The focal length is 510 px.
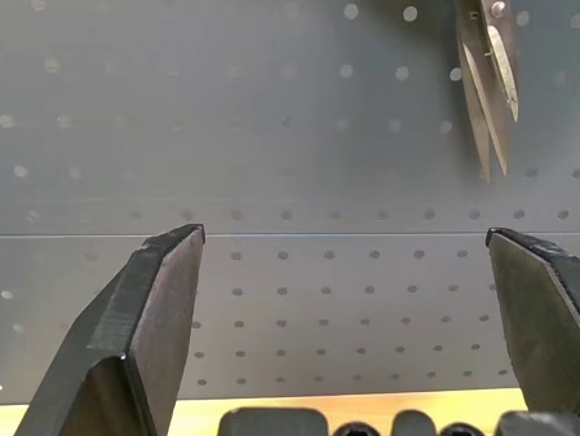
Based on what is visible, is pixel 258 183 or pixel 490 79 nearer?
pixel 490 79

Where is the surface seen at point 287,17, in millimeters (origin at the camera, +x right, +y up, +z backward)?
(-1, 80, -202)

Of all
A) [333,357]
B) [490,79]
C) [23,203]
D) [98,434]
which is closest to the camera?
[98,434]

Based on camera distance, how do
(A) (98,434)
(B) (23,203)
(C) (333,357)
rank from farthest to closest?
(C) (333,357)
(B) (23,203)
(A) (98,434)

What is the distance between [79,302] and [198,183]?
9.8cm

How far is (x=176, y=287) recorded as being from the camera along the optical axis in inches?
4.18

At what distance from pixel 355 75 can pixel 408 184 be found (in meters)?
0.061

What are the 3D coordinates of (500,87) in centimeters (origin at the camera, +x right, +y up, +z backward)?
(8.3, 5.2, -19.7)

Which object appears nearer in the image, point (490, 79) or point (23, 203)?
point (490, 79)

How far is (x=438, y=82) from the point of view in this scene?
0.720ft

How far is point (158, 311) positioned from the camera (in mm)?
94

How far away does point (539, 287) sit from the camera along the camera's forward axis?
97 millimetres

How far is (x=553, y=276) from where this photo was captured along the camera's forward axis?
0.308 feet

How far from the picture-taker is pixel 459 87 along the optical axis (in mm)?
221

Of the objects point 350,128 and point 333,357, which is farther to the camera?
point 333,357

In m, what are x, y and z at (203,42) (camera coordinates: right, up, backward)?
(-0.035, 0.071, -0.206)

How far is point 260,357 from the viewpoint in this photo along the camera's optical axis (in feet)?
0.992

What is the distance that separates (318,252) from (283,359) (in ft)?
0.260

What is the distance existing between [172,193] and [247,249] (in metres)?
0.047

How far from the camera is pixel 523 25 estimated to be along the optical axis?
20.8 cm

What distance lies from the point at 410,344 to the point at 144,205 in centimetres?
17.5

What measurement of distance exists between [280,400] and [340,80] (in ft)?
0.668

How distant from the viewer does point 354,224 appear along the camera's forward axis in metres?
0.256
